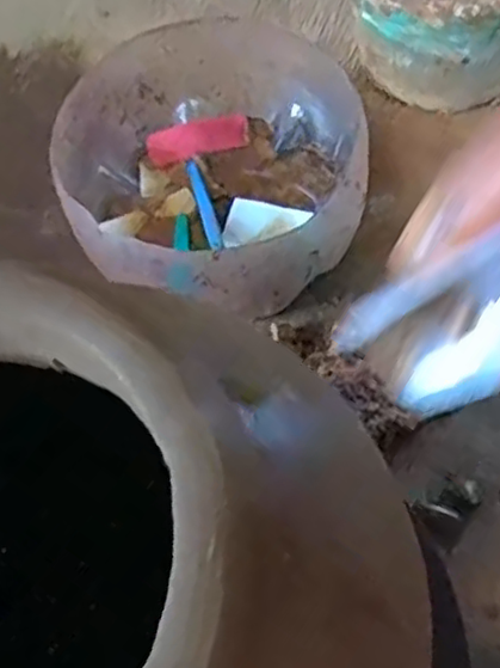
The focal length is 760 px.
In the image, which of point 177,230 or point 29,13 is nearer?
point 177,230

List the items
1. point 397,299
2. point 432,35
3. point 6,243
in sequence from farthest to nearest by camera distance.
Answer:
point 6,243, point 432,35, point 397,299

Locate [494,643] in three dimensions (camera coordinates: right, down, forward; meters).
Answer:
(0.167, 0.211, 0.507)

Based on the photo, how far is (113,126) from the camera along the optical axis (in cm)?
68.9

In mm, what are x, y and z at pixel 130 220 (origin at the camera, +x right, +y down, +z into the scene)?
(-104, -99, 670)

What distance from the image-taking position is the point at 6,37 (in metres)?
0.847

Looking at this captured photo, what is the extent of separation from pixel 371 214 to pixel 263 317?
0.152 m

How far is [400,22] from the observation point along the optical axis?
63.6cm

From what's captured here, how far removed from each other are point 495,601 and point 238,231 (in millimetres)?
361

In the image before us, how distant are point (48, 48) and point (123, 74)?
216 mm

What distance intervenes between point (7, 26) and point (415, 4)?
0.478 meters

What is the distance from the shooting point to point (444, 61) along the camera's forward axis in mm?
667

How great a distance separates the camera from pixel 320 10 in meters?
0.840

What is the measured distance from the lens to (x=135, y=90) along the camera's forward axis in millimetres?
684

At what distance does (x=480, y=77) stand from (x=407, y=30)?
0.095 m

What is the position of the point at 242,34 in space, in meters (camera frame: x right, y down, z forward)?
(-0.006, -0.260, 0.664)

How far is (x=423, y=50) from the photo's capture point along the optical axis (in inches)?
25.71

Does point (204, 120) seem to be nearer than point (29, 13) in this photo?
Yes

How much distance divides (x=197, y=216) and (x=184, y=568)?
21.08 inches

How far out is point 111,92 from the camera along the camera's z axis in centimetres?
67.3

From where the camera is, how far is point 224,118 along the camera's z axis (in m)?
0.714

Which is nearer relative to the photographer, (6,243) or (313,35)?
(6,243)

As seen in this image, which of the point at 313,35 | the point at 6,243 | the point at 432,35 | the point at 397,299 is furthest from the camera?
the point at 313,35
